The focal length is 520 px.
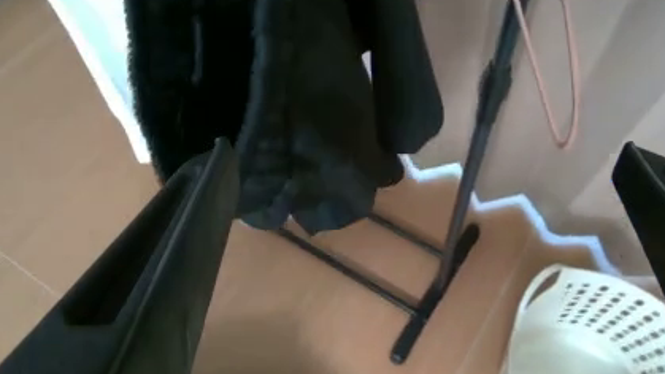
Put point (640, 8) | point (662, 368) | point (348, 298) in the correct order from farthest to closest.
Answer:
point (348, 298), point (662, 368), point (640, 8)

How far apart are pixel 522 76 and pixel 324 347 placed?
74.6 cm

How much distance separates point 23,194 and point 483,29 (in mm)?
1237

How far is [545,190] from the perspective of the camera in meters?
1.229

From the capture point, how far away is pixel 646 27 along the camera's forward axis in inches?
27.54

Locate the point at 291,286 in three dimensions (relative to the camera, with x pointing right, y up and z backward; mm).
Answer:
(-96, -243, -1290)

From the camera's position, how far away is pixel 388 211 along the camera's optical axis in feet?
4.447

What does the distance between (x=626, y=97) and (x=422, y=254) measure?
63.3cm

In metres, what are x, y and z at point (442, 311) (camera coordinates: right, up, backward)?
(0.269, -0.303, -1.237)

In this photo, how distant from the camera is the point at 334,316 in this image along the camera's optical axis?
125.0 cm

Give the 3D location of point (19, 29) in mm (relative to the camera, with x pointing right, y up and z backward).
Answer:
(-979, 500, -1741)

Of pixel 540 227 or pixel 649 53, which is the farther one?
pixel 540 227

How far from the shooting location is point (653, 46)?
71.8 centimetres

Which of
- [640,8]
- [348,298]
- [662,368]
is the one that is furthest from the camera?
[348,298]

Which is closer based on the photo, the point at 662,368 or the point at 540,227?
the point at 662,368

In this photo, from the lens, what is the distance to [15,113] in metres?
1.574

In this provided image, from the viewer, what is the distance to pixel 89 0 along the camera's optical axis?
508 mm

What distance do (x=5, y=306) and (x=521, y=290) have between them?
123.5cm

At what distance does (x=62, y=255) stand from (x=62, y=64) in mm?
642

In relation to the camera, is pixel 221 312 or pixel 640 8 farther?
pixel 221 312

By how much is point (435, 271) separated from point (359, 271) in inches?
7.52

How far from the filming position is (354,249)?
132.3 centimetres

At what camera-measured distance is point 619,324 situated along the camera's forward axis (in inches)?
41.32
